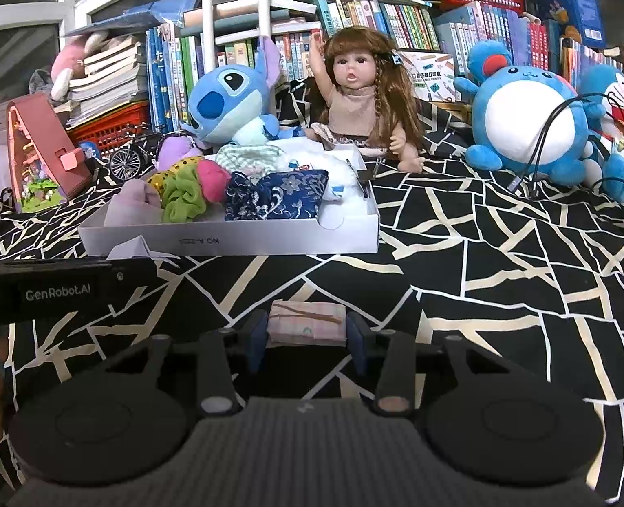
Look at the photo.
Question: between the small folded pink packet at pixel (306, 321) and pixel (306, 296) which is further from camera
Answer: pixel (306, 296)

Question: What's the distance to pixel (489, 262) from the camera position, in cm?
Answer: 22.0 cm

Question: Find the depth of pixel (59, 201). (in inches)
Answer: 17.3 in

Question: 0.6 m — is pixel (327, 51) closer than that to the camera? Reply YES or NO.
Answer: YES

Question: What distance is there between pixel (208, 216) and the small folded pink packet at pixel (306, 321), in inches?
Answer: 8.0 in

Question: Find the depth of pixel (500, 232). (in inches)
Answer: 10.1 in

